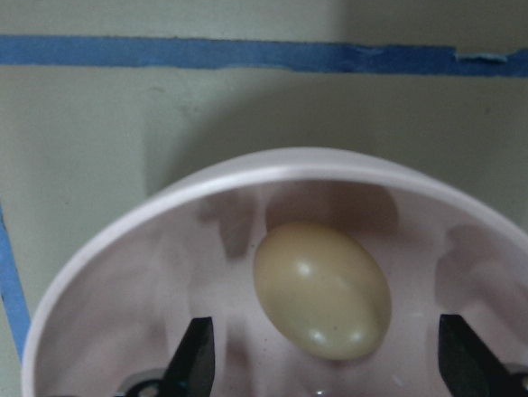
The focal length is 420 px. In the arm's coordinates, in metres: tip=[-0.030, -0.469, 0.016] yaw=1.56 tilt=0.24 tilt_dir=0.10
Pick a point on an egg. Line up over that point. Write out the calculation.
Egg: pixel (322, 290)
Spot straight below the gripper: (323, 331)
Error right in the image: about -0.001 m
Error up in the image: about 0.028 m
Image right, in the arm's axes = (cos(yaw), sin(yaw)) = (cos(1.56), sin(1.56)) = (0.011, 1.000)
Image up, in the arm's axes = (-sin(yaw), cos(yaw)) = (-1.000, 0.011)
Move = error right * image right + error up * image up = -0.001 * (0.011, 1.000) + 0.028 * (-1.000, 0.011) = (-0.028, -0.001) m
New position = tip + move = (-0.030, -0.469) + (-0.028, -0.001) = (-0.058, -0.470) m
Distance to move = sqrt((-0.028)^2 + (-0.001)^2) = 0.028 m
Lined up already (within 0.02 m)? 0.028 >= 0.02, so no
